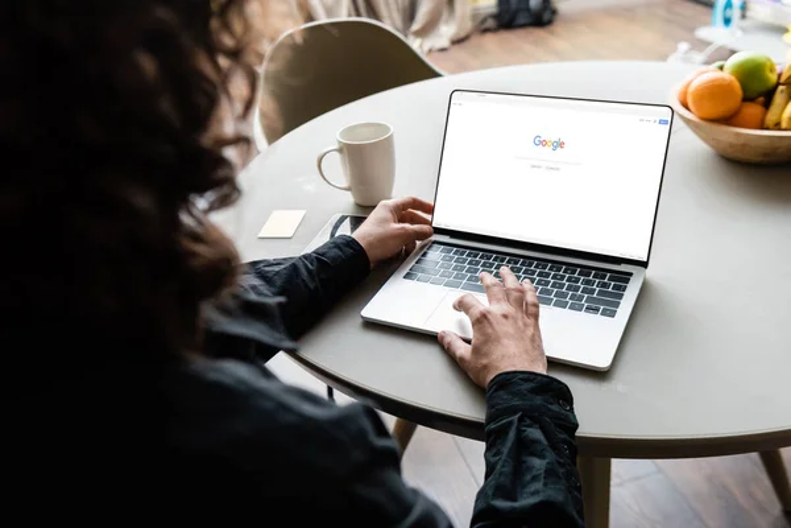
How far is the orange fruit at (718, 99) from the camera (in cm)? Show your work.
Endpoints: (686, 95), (743, 95)
Real size ≈ 8.8 cm
Size in pixels = 743 - 686 = 57 px
Focal length ≈ 700 px
Depth = focal length × real size / size in pixels = 700 × 8.8 / 57 = 108.1 cm
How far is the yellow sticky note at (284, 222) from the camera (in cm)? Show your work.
Endpoints: (258, 237), (305, 210)
Real size ≈ 8.8 cm
Size in pixels = √((305 - 258)² + (237 - 210)²) = 54 px
Depth = focal length × real size / size in pixels = 700 × 8.8 / 54 = 114.1 cm
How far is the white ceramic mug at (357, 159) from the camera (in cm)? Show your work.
Endpoints: (361, 122), (361, 206)
Real size ≈ 13.7 cm
Size in pixels = 206 - 122 = 84 px
Depth = focal length × real size / size in pixels = 700 × 13.7 / 84 = 114.2 cm
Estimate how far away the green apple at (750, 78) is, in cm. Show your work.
Endpoints: (723, 70), (777, 70)
Real size ≈ 8.7 cm
Size in pixels = 777 - 723 = 54 px
Depth = focal length × real size / size in pixels = 700 × 8.7 / 54 = 112.8 cm
